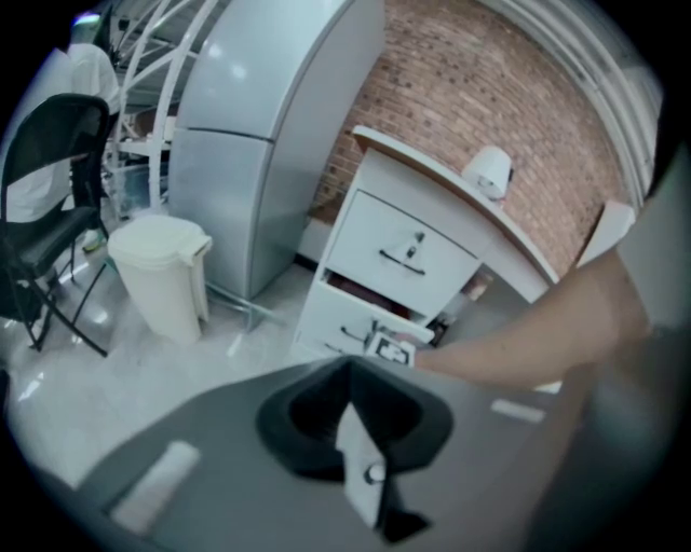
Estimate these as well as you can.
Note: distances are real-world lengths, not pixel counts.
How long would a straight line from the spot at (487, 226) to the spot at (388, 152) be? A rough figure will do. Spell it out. Nine inches.
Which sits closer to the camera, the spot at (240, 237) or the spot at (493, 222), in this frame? The spot at (493, 222).
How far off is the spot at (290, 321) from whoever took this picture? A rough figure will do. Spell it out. Twenty-nine inches.
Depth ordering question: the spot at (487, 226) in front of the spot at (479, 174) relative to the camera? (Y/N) Y.
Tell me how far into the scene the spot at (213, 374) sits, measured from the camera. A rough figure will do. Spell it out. Sixteen inches.
